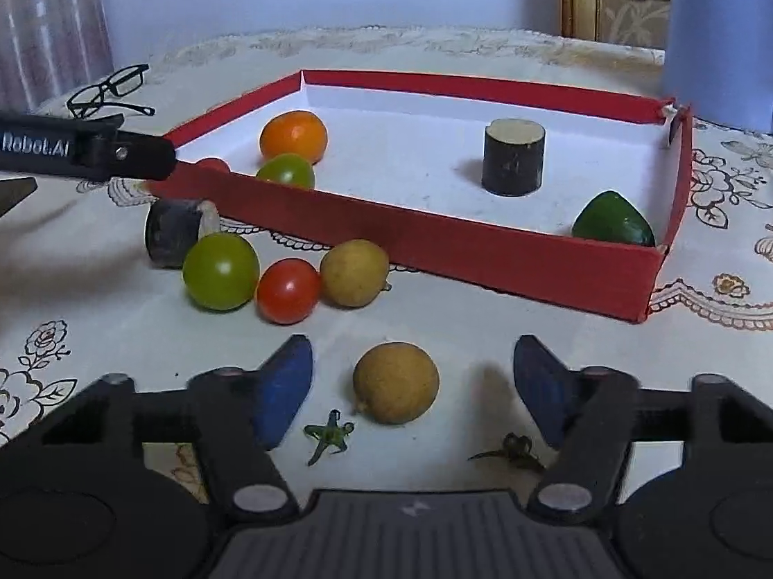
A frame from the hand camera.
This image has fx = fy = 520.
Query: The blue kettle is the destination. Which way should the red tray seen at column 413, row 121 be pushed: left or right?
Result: Right
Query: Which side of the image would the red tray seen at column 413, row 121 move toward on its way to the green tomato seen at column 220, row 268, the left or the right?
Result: Left
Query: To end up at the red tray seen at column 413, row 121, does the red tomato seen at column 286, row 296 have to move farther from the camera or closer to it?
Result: Farther
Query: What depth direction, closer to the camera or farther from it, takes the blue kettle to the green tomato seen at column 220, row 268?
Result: Closer
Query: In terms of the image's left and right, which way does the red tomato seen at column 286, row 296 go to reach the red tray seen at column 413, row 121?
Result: Right
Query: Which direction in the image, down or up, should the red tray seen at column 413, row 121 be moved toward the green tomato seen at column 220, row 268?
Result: Down
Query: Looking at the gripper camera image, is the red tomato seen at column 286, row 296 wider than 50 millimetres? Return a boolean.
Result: False
